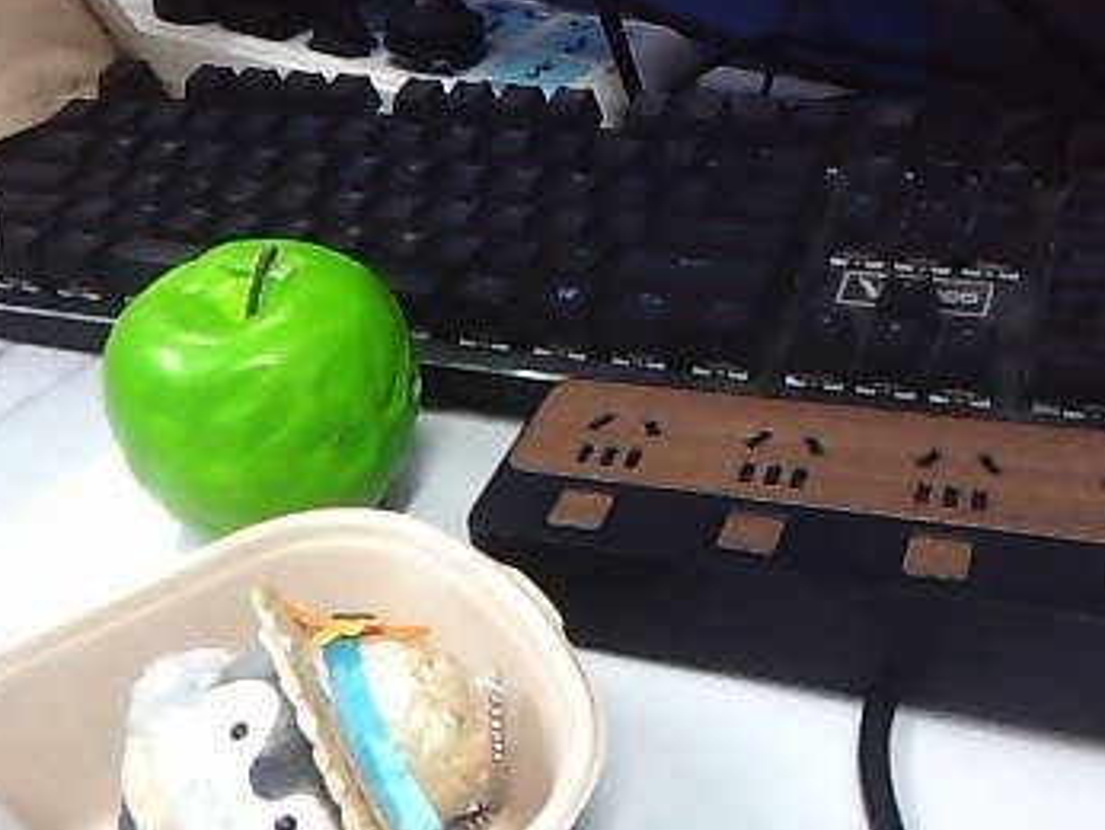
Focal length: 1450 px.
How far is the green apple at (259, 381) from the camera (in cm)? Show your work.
True size ~ 7.9 cm
Opposite edges: (106, 414), (412, 349)
Size in the image = sqrt((412 - 106)**2 + (414 - 349)**2) = 313 px
Distance = focal length * true size / size in the image = 1450 * 7.9 / 313 = 36.6 cm
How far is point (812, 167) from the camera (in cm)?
44.3
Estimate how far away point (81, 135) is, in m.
0.519
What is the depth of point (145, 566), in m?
0.391
